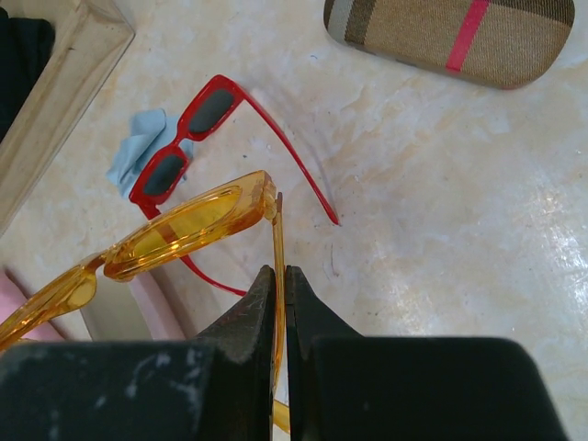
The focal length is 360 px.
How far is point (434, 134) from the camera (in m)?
0.26
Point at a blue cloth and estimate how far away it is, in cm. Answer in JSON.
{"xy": [153, 129], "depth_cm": 36.4}
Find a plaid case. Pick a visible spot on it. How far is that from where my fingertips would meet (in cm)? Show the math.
Where the fingertips would meet: pixel (284, 272), depth ≈ 14.9 cm
Plaid case: pixel (499, 43), depth ≈ 21.4 cm
Ahead = object depth - fingertip depth = 21.4 - 14.9 = 6.5 cm
Right of the fingertips ≈ 12.7 cm
Down from the fingertips ≈ -12.8 cm
Total distance = sqrt(ahead^2 + right^2 + down^2) = sqrt(6.5^2 + 12.7^2 + (-12.8)^2) = 19.2 cm
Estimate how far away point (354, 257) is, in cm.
29.0
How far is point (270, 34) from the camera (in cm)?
31.5
